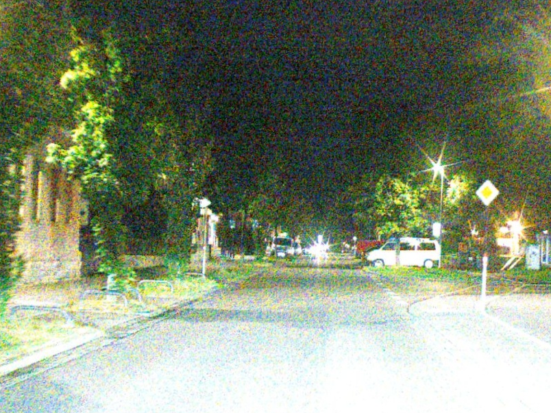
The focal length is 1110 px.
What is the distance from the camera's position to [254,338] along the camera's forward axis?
18.3 m

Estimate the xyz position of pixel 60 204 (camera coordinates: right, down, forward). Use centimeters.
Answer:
(-682, -4, 3594)

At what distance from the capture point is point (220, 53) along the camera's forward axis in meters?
48.5

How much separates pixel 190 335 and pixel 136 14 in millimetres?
8492

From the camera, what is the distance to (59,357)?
15212 millimetres

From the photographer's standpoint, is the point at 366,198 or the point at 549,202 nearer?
the point at 549,202

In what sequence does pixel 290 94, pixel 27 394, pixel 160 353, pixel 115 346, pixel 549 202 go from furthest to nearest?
pixel 549 202 > pixel 290 94 > pixel 115 346 > pixel 160 353 > pixel 27 394

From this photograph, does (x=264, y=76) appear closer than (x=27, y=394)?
No

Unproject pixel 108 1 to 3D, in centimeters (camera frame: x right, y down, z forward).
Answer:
(-360, -424, 2456)

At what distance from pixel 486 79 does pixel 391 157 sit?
32.0 feet

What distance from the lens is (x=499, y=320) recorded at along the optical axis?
2291 centimetres

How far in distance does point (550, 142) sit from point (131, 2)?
97.4 ft

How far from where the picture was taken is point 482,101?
222 ft

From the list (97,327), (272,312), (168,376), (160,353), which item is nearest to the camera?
(168,376)

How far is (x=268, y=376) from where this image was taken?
1307 centimetres

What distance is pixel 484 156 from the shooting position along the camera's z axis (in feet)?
202

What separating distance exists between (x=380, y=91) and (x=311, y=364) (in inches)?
2293

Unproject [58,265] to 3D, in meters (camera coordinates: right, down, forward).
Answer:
(-6.78, 1.77, 35.33)

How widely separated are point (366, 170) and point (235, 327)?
49.8 metres

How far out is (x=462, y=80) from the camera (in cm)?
6961

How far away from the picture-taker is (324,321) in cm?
2257

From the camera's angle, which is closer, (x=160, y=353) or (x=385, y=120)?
(x=160, y=353)

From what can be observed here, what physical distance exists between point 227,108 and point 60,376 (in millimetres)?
35289
